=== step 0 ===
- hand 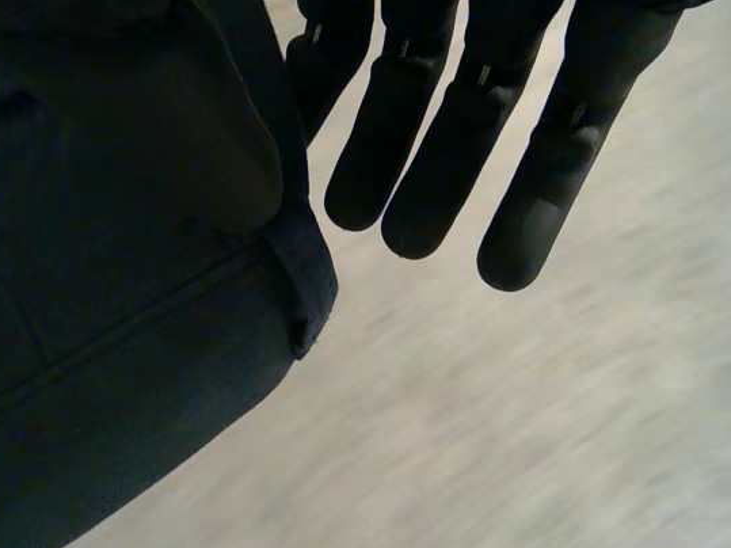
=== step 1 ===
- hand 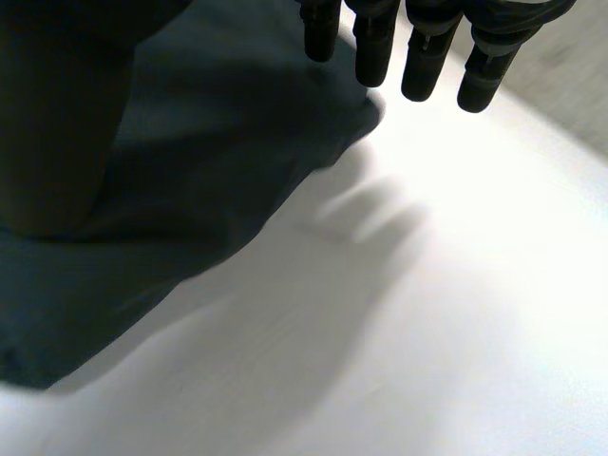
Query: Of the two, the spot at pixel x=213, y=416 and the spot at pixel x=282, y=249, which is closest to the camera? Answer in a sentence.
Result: Checking the spot at pixel x=213, y=416 against the spot at pixel x=282, y=249, the one with less depth is the spot at pixel x=213, y=416.
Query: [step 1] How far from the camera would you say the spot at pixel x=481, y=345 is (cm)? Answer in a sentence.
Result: The spot at pixel x=481, y=345 sits 18.5 cm from the camera.
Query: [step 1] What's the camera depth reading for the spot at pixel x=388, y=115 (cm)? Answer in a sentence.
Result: The depth of the spot at pixel x=388, y=115 is 32.5 cm.
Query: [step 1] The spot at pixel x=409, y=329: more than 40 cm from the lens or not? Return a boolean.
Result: false
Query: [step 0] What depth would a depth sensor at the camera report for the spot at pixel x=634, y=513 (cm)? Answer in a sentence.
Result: The spot at pixel x=634, y=513 has a depth from the camera of 65.1 cm.
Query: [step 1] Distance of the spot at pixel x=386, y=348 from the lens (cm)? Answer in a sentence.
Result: The camera is separated from the spot at pixel x=386, y=348 by 16.3 cm.
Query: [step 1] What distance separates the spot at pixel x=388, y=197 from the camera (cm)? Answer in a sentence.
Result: From the lens, the spot at pixel x=388, y=197 is about 24.1 cm away.
